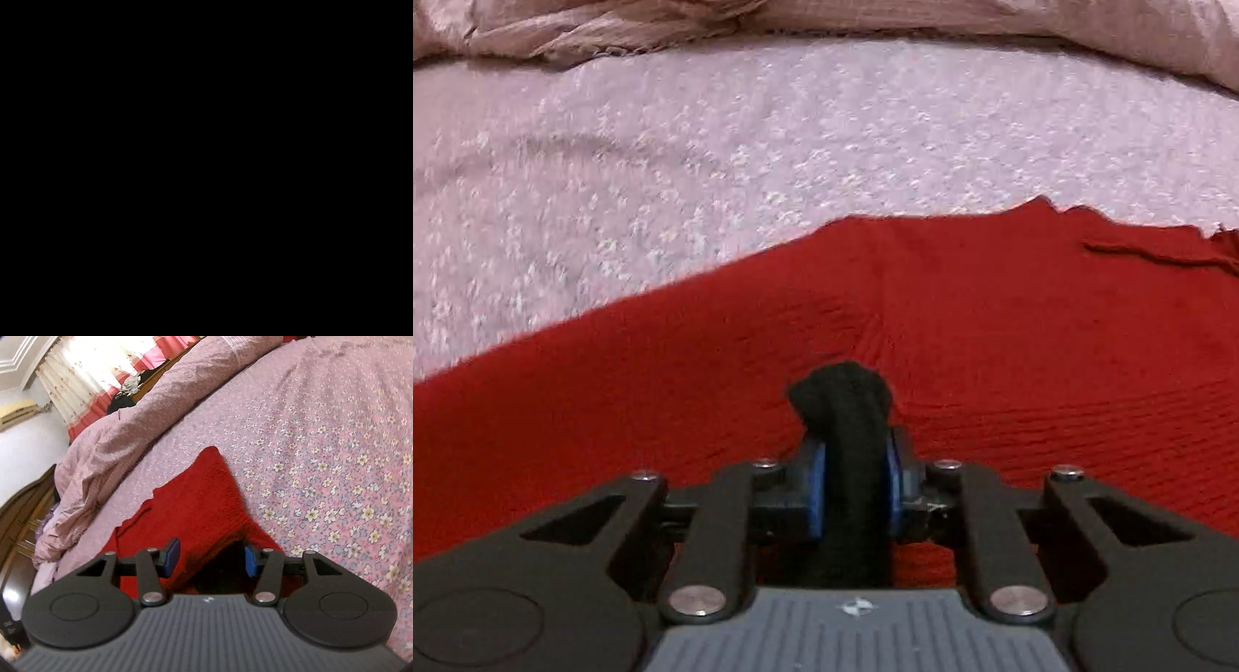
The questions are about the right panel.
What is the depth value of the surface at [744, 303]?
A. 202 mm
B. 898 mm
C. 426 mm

A

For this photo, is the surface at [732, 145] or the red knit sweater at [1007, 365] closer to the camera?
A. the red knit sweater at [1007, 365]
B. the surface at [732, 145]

A

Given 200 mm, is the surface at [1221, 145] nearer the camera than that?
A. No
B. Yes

A

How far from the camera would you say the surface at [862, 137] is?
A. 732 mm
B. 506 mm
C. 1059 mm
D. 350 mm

D

